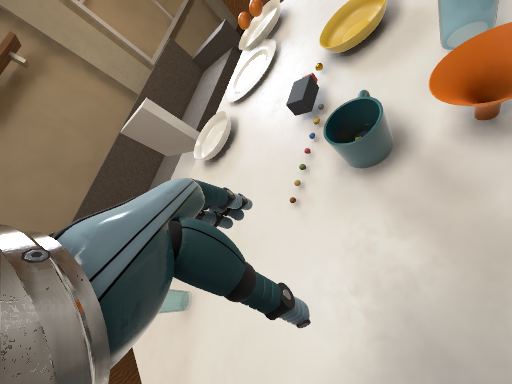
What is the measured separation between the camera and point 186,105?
98.48 inches

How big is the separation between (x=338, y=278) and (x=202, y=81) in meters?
2.801

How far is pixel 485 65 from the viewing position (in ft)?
0.759

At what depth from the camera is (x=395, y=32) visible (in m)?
0.408

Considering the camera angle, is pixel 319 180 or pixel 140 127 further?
pixel 140 127

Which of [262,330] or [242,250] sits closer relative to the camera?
[262,330]

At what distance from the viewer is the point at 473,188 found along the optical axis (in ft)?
0.786

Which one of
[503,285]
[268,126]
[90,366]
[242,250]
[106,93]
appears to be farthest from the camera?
[106,93]

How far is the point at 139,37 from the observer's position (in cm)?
253.9

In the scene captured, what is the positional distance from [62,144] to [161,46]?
178.3 centimetres

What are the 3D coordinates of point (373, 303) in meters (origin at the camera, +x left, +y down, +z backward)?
(-0.163, 0.155, -0.265)

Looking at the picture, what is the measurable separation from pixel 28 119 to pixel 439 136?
10.442 ft

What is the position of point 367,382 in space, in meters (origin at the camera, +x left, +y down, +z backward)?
(-0.140, 0.240, -0.240)

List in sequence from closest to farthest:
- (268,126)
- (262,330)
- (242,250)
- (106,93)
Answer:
1. (262,330)
2. (242,250)
3. (268,126)
4. (106,93)

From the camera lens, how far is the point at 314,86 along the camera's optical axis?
460 mm

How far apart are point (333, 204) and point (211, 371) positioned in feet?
1.429

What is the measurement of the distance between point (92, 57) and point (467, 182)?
317.4 centimetres

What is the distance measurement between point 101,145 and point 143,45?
4.833ft

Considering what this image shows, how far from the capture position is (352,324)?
0.272 metres

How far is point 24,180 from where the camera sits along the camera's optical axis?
1.978 meters

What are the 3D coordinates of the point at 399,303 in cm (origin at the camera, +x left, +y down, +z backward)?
(-18.6, 14.4, -24.7)

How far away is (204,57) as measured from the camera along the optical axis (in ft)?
7.823

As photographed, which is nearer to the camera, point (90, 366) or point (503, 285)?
point (90, 366)
